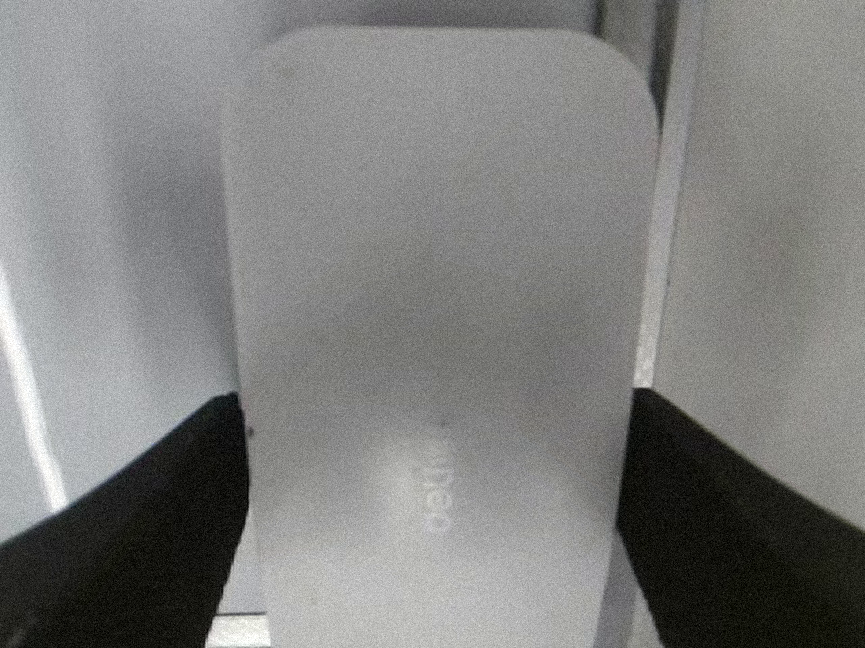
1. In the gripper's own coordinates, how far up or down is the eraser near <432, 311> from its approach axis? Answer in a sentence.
Go 2.9 cm up.
